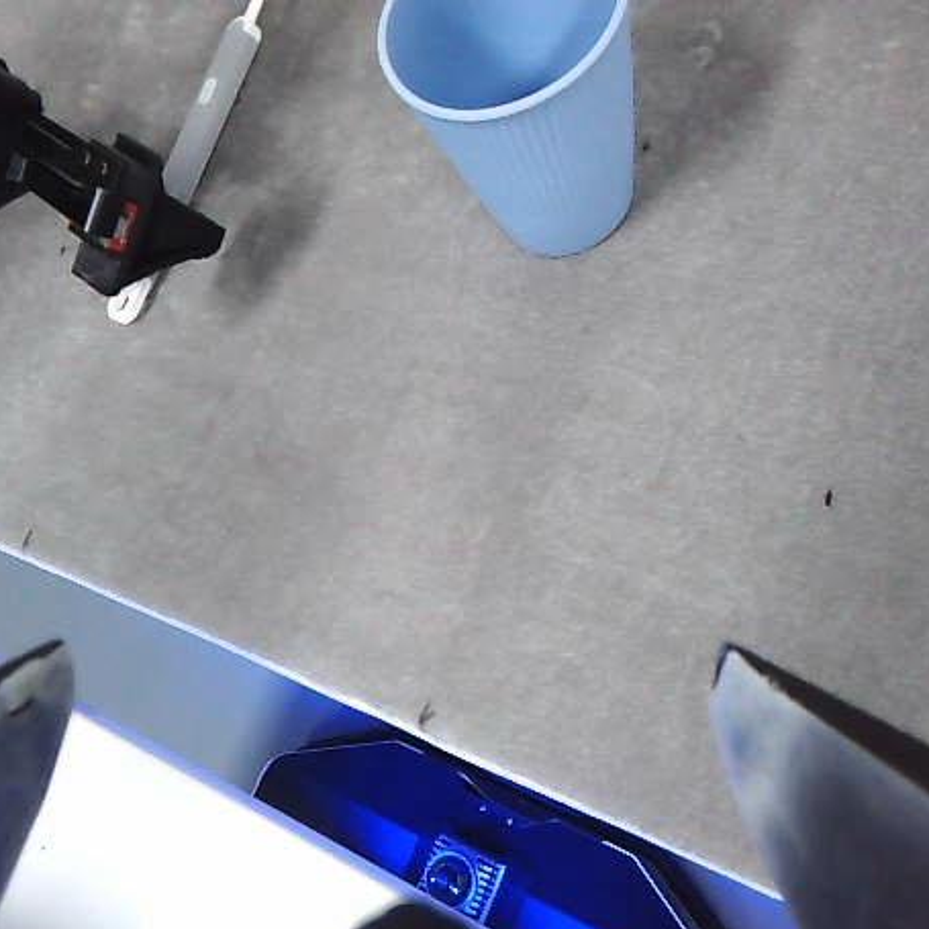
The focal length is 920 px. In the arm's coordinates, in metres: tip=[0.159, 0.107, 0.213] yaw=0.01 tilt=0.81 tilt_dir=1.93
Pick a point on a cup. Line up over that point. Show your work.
Cup: at (515, 113)
Where the gripper would land: (595, 778)
Error right in the image ≈ 0.004 m
Error up in the image ≈ 0.185 m
Image right, in the arm's axes = (cos(yaw), sin(yaw)) = (cos(0.01), sin(0.01)) = (1.000, 0.010)
Image up, in the arm's axes = (-sin(yaw), cos(yaw)) = (-0.010, 1.000)
Move = error right × image right + error up × image up = 0.004 × (1.000, 0.010) + 0.185 × (-0.010, 1.000) = (0.002, 0.185) m
Target = tip + move = (0.159, 0.107) + (0.002, 0.185) = (0.161, 0.292) m
Distance to move = √(0.002² + 0.185²) = 0.185 m
Lined up before the move (within 0.02 m)? 0.185 ≥ 0.02, so no
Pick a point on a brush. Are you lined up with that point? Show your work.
Brush: at (213, 105)
Where the gripper would land: (595, 778)
Error right in the image ≈ -0.169 m
Error up in the image ≈ 0.331 m
Image right, in the arm's axes = (cos(yaw), sin(yaw)) = (cos(0.01), sin(0.01)) = (1.000, 0.010)
Image up, in the arm's axes = (-sin(yaw), cos(yaw)) = (-0.010, 1.000)
Move = error right × image right + error up × image up = -0.169 × (1.000, 0.010) + 0.331 × (-0.010, 1.000) = (-0.172, 0.329) m
Target = tip + move = (0.159, 0.107) + (-0.172, 0.329) = (-0.013, 0.436) m
Distance to move = √((-0.172)² + 0.329²) = 0.371 m
Lined up (within 0.02 m)? 0.371 ≥ 0.02, so no
